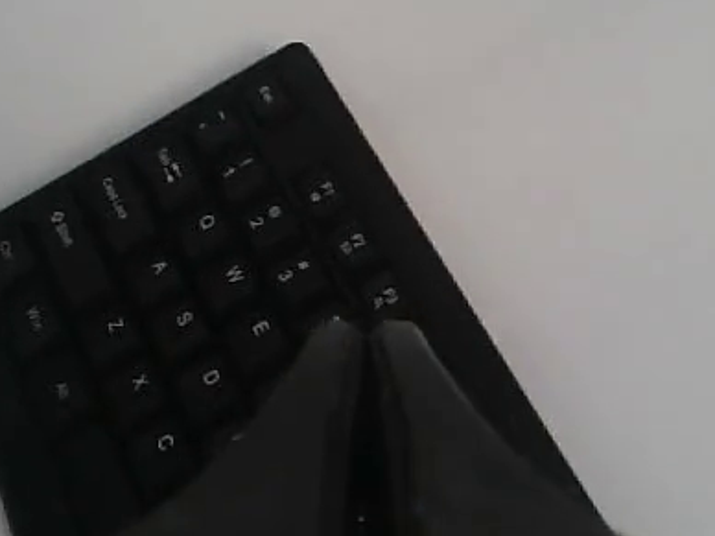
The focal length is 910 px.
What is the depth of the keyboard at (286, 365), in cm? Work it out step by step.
Real size ≈ 14.3 cm
Edges: (10, 526), (447, 272)
Size in the image = √((447 - 10)² + (526 - 272)²) = 505 px
Distance from the camera = focal length · real size / size in the image = 910 · 14.3 / 505 = 25.8 cm
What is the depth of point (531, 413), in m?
0.24
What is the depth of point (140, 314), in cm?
27.0
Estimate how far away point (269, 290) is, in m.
0.27
